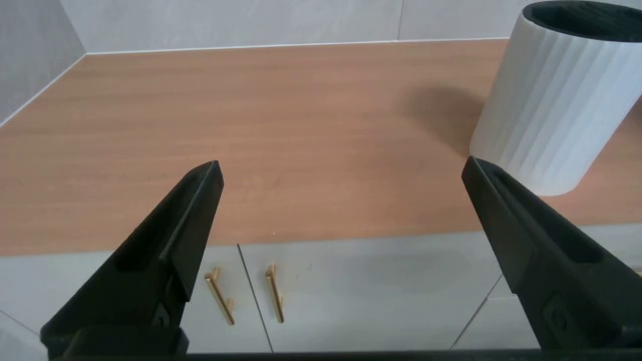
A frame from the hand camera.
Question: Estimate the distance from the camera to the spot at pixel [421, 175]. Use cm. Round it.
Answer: around 47 cm

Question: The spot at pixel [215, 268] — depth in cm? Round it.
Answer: around 45 cm

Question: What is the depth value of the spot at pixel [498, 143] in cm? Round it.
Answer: around 43 cm

